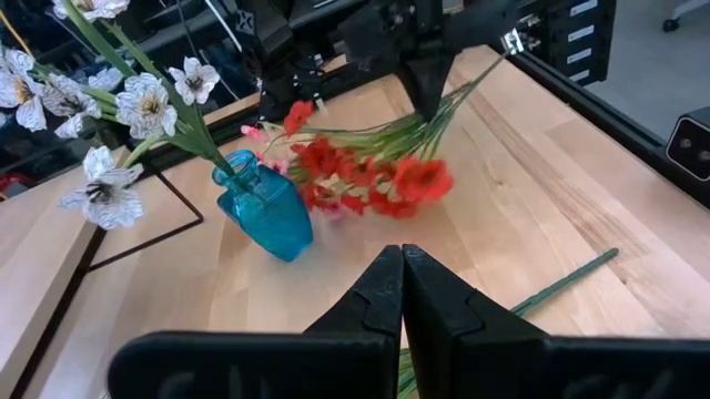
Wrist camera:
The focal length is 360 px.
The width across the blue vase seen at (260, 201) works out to 6.6 centimeters.
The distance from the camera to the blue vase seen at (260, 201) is 35.2 centimeters.
